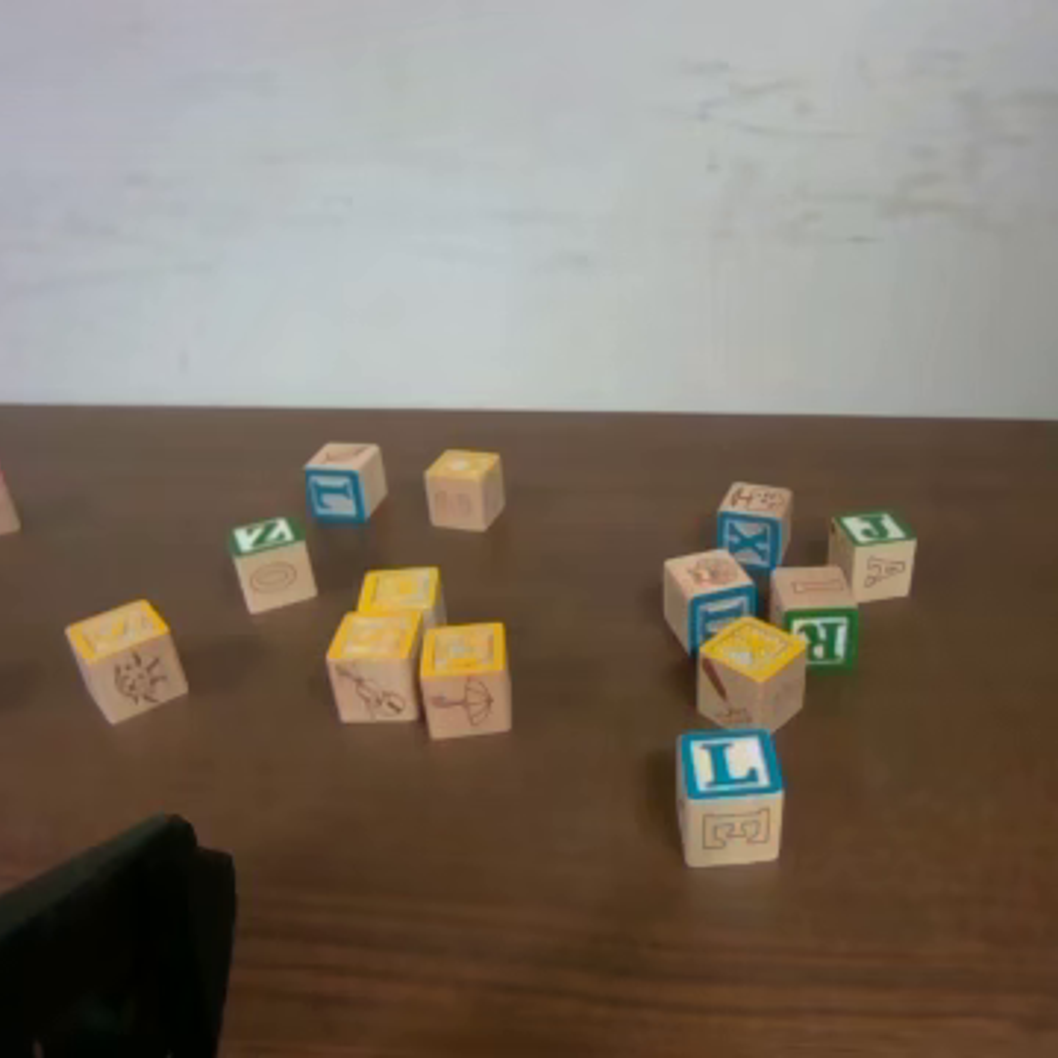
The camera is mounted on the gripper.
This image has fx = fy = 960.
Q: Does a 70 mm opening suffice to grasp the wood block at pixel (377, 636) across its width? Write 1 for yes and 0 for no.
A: 1
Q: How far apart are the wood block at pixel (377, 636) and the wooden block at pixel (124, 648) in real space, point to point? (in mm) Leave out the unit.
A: 96
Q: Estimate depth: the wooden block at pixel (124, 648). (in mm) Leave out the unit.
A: 361
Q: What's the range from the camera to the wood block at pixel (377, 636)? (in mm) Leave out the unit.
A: 366
